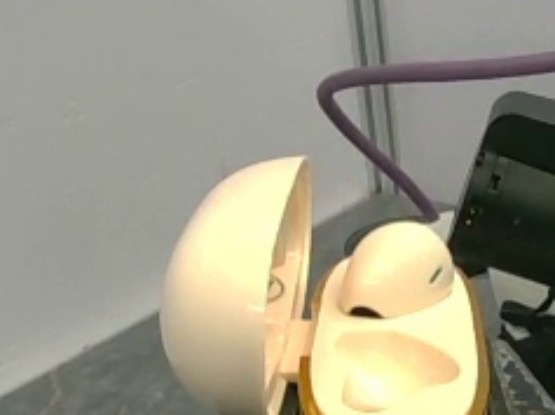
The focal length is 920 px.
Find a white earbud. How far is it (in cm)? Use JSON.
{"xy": [401, 270], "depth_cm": 12.5}
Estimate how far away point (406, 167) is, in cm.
104.2
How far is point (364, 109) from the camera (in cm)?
101.1
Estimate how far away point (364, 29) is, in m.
0.980
